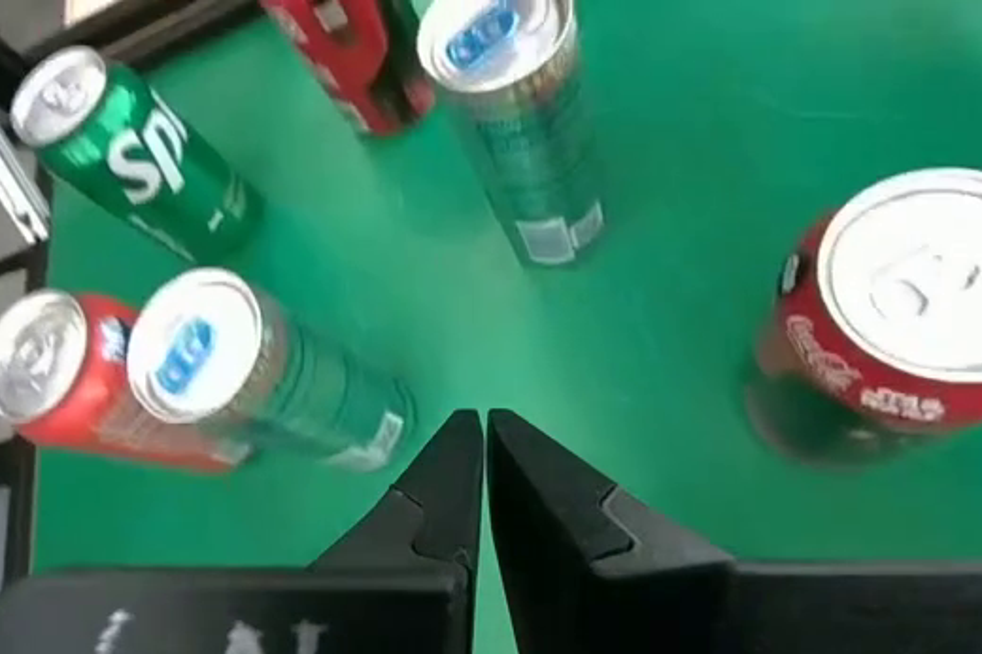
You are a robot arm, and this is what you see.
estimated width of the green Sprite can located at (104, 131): 6.1cm
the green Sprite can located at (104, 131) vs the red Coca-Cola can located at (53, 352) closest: The red Coca-Cola can
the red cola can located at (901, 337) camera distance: 14.3cm
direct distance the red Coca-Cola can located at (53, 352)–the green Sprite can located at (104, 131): 11.4cm
